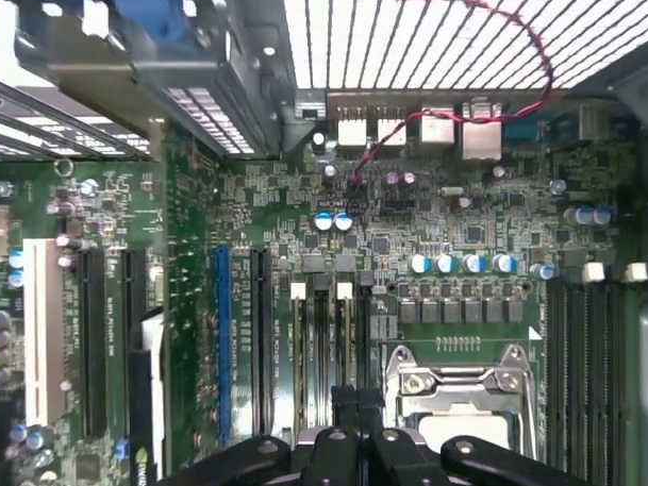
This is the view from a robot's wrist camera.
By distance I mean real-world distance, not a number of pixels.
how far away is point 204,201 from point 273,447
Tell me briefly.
As the crow flies, point 273,447 to point 204,201 is 4.1 in.

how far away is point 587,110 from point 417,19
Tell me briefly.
As the crow flies, point 417,19 to point 587,110 is 4.4 in.

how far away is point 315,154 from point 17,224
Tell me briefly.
As the crow flies, point 17,224 to point 315,154 is 5.9 in.

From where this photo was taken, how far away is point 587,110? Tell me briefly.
The camera's distance to point 587,110 comes out to 7.2 in.

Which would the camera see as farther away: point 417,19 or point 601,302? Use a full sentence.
Ranking point 417,19 and point 601,302 by depth, the farther comes out as point 601,302.

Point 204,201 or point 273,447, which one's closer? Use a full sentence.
Comparing point 273,447 and point 204,201, the smaller distance from the camera belongs to point 273,447.

